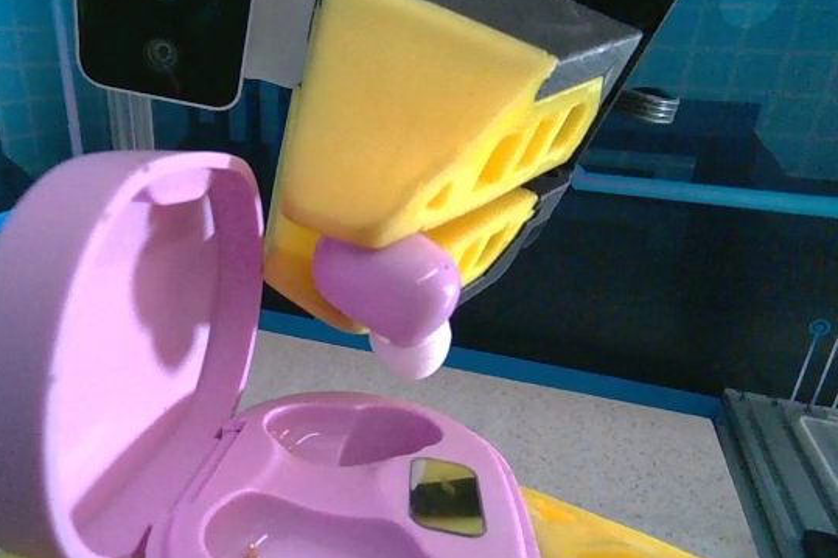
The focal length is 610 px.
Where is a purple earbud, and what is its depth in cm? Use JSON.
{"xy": [387, 285], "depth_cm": 8.0}
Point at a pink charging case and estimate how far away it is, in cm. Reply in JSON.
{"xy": [349, 551], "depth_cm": 6.9}
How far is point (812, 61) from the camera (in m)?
0.520
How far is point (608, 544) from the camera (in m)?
0.073
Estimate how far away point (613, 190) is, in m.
0.612
